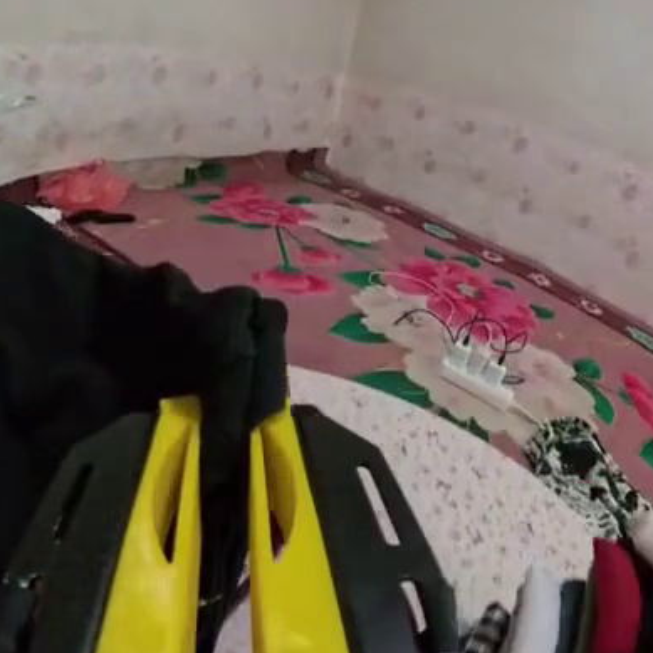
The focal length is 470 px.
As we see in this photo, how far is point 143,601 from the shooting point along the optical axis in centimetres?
6.0

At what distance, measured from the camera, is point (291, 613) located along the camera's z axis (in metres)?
0.063

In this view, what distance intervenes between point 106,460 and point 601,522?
93.2 cm

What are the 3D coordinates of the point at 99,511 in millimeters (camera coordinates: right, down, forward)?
(-40, 33, 73)

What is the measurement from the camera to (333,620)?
63 millimetres

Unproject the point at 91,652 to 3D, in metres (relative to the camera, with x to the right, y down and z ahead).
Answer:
(-0.032, 0.046, 0.050)

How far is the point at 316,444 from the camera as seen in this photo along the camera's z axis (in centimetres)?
9.7

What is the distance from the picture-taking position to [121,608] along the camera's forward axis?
5.7 cm

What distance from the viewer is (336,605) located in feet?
0.215

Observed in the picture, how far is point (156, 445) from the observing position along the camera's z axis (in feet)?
0.299

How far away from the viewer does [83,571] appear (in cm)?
6.1

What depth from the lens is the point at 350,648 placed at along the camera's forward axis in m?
0.059

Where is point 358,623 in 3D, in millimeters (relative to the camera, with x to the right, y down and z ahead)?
(7, 44, 62)
